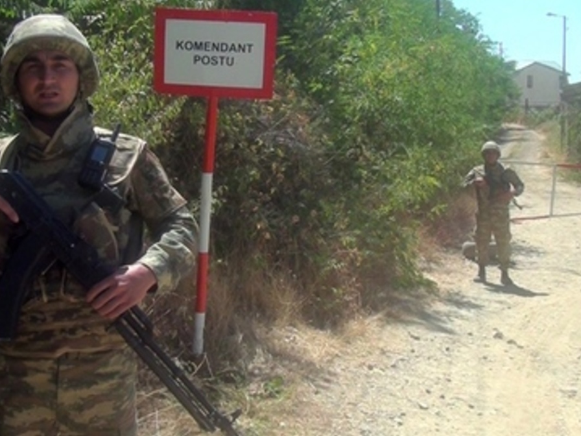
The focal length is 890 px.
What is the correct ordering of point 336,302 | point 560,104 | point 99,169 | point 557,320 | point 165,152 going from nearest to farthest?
point 99,169
point 165,152
point 336,302
point 557,320
point 560,104

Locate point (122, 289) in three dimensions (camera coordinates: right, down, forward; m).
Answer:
(-0.44, 0.19, 2.34)

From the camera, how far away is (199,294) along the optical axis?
5035mm

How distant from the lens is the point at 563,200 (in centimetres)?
1967

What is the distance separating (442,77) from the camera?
11.5 meters

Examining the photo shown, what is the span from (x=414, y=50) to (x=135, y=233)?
27.0 ft

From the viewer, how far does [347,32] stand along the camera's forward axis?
8.61m

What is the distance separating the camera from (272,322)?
20.8 feet

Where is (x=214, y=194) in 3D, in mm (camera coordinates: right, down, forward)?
(-503, -153, 5907)

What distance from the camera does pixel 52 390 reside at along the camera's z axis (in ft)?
8.22

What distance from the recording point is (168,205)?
2.59m

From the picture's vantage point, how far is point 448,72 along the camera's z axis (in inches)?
469

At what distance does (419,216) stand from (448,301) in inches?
118

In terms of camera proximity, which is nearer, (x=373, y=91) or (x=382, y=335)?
(x=382, y=335)

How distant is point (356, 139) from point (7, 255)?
19.4 feet

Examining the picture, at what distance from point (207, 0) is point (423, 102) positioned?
15.1 ft

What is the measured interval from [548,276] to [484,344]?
412cm

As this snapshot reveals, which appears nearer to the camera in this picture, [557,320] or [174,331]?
[174,331]

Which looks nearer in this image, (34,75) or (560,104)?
(34,75)

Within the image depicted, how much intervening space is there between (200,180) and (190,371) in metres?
1.41

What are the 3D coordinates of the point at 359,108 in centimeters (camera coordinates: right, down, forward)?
(66, -105, 851)

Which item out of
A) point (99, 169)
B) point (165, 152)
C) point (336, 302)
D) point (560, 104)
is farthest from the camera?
point (560, 104)

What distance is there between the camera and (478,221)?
427 inches
